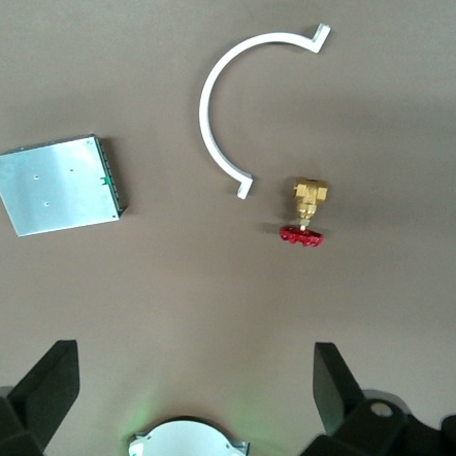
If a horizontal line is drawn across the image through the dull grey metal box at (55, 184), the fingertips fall below it.
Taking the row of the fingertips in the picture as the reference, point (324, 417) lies below it.
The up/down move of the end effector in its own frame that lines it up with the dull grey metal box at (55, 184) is 2.7 inches up.
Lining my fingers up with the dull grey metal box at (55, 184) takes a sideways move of 6.9 inches to the left.
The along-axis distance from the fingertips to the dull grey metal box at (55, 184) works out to 11.4 inches.
